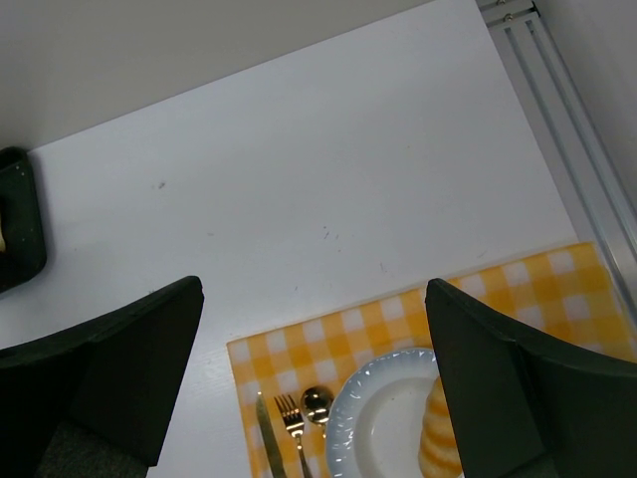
Query: What's the distance to the white plate at pixel 368,418 from the camera position in cm?
Result: Approx. 44.6 cm.
Query: From the spot at pixel 6,160, how far is the white plate at pixel 368,418 in cm?
Result: Approx. 69.4 cm.
Query: What's the distance to the checked placemat at pixel 299,344 from the camera position in cm?
Result: Approx. 48.4 cm.
Query: What's the distance to the bread roll at pixel 436,438 from the camera position in cm?
Result: Approx. 39.5 cm.
